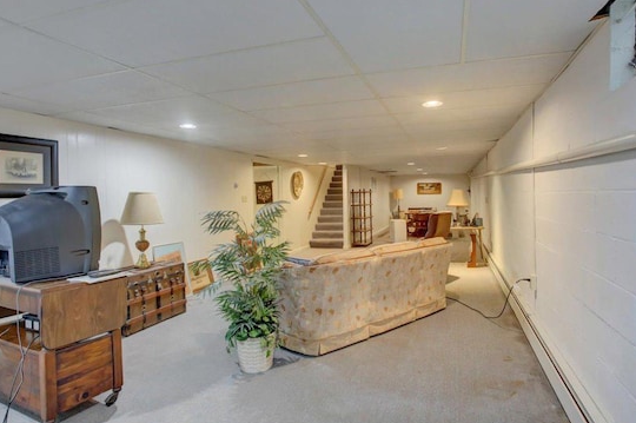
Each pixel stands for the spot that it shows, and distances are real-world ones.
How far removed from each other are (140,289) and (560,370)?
12.1 ft

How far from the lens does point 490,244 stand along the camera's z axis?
669 centimetres

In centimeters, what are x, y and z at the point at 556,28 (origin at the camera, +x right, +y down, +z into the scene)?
(113, -87, 164)

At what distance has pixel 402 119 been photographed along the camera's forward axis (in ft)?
11.9

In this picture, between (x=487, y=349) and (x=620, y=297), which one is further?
(x=487, y=349)

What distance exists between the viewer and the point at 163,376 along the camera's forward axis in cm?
284

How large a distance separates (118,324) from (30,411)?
74 centimetres

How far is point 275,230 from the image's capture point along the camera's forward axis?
9.95 feet

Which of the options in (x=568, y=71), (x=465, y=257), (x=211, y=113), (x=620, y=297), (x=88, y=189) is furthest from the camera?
(x=465, y=257)

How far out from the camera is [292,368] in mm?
2886

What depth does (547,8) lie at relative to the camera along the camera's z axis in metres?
1.46

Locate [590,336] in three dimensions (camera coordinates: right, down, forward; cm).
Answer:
(144, 66, 187)

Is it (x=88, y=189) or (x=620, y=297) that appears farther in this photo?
(x=88, y=189)

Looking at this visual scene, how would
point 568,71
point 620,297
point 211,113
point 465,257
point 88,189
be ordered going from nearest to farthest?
point 620,297 → point 568,71 → point 88,189 → point 211,113 → point 465,257

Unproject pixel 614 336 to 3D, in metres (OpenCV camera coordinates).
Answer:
(1.34, 0.56, 1.59)

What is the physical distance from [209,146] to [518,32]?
454 centimetres

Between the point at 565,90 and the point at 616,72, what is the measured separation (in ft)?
2.25

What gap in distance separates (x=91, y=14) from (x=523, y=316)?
3.91 m

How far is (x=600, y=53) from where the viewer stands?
1.64 metres

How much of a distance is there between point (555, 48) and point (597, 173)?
2.35 ft

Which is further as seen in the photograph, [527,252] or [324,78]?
[527,252]

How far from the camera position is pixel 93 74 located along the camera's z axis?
7.38 feet

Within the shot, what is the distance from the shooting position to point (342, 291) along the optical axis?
3.16 m
